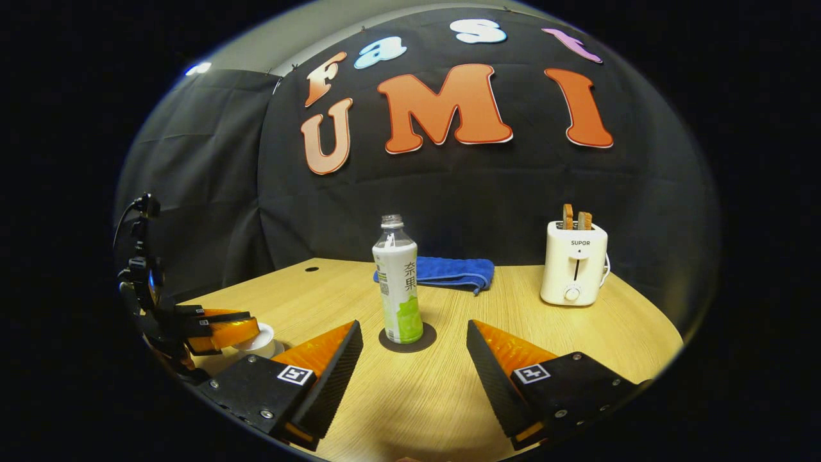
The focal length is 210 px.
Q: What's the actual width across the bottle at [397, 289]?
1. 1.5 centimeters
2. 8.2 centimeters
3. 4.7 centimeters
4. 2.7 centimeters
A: 3
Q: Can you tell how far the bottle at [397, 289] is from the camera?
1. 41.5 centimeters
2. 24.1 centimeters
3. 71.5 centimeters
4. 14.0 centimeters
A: 2
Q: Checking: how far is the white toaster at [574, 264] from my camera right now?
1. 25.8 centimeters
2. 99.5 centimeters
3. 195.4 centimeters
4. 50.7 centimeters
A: 1
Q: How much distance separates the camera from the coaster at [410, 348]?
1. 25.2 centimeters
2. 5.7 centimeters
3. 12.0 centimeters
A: 1
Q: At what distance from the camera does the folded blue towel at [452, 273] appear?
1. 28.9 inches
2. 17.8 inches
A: 2
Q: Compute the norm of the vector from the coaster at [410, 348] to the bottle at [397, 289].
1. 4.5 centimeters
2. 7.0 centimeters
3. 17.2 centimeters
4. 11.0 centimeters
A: 4
